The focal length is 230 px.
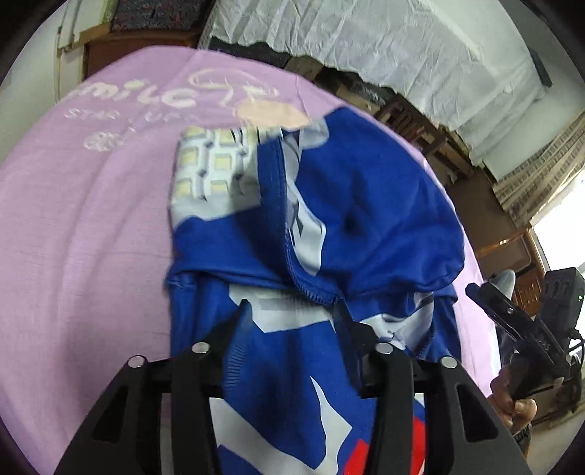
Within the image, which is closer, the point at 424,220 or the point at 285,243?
the point at 285,243

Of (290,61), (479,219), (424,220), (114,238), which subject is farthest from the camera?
(479,219)

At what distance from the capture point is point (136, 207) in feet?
0.434

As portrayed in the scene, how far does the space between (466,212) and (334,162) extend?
1.617m

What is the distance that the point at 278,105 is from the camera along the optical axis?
0.304m

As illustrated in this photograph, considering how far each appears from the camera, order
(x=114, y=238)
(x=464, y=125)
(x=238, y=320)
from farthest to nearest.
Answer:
(x=464, y=125), (x=114, y=238), (x=238, y=320)

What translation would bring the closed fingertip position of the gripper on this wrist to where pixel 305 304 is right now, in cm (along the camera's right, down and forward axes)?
(0.8, 0.3, 2.1)

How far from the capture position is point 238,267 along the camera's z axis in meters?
0.130

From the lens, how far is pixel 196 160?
0.162m

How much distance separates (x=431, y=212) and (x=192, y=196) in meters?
0.188

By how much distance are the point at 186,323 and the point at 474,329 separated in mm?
429

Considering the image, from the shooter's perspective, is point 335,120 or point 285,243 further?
point 335,120

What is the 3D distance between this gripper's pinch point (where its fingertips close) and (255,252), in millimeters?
42

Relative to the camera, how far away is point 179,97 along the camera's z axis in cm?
21.6

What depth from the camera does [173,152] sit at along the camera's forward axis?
0.170m

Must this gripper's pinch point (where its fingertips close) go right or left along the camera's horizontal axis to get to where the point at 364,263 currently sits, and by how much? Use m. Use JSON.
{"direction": "right", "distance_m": 0.047}

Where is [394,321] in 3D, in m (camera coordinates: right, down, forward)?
(0.087, 0.063, 0.174)

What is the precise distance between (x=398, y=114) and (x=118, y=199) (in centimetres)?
111.3

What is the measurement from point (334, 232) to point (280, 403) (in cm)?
11.2

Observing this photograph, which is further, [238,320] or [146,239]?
[146,239]

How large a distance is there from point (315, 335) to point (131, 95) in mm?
342

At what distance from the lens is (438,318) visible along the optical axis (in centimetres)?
22.8

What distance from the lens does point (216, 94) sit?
0.251 m

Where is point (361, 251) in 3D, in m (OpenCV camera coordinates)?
(0.043, 0.002, 0.139)

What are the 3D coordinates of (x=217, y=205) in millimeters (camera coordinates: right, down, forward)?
(-54, -31, 153)

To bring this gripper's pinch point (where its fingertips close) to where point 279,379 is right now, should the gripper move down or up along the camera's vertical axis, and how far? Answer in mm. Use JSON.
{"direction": "down", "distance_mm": 41}

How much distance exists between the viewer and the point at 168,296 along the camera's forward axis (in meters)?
0.121
